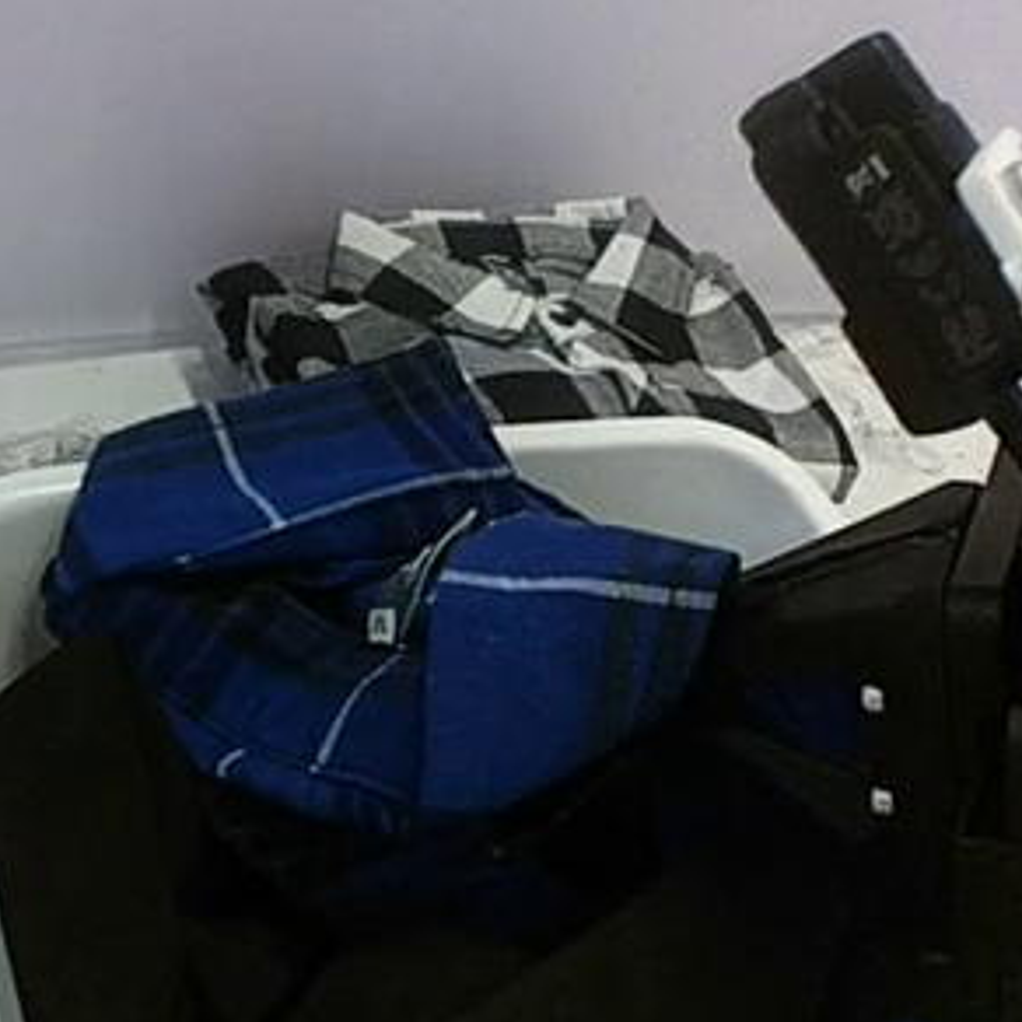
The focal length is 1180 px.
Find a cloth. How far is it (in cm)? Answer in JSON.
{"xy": [362, 540], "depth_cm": 26.0}
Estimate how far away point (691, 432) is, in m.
0.358
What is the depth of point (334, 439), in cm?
26.6
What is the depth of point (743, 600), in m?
0.203
